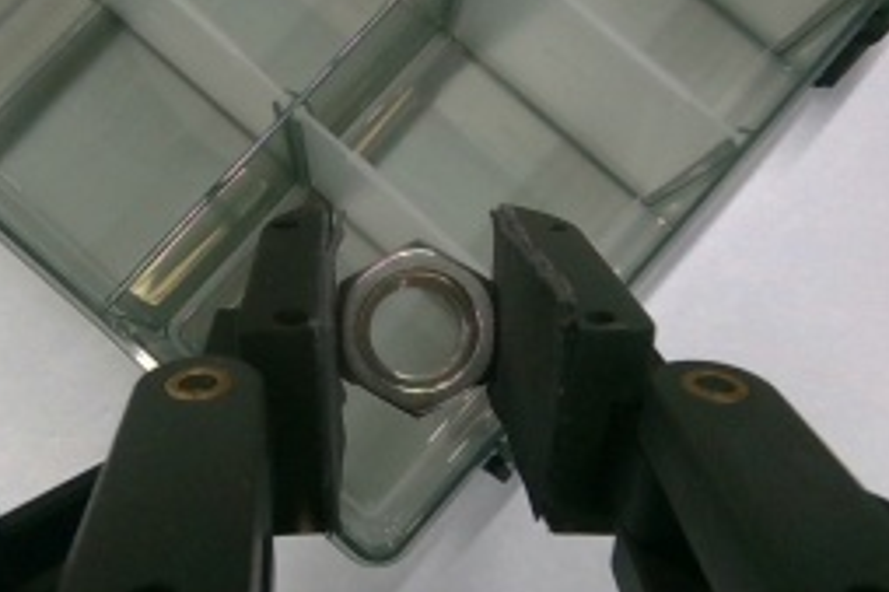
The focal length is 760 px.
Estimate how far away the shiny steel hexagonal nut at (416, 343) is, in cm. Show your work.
Real size ≈ 2.3 cm
Endpoints: (416, 246), (416, 415)
Size in the image = 415 - 246 = 169 px
Depth = focal length · real size / size in the image = 760 · 2.3 / 169 = 10.3 cm
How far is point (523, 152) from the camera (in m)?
0.175
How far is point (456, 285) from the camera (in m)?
0.102
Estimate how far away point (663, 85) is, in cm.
13.5
